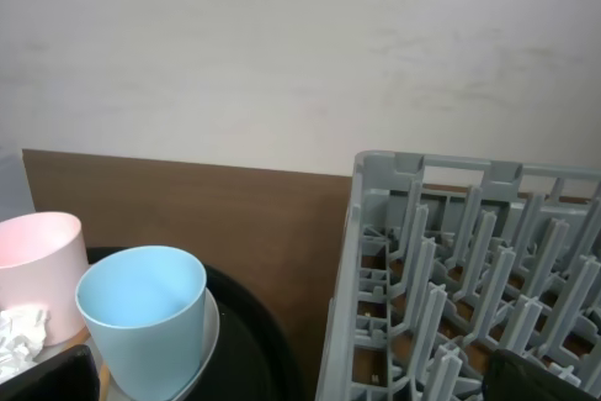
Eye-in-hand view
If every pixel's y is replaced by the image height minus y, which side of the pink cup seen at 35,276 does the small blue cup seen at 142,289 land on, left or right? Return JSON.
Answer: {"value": "right"}
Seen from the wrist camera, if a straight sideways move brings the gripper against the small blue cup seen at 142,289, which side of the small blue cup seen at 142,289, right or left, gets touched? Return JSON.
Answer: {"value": "right"}
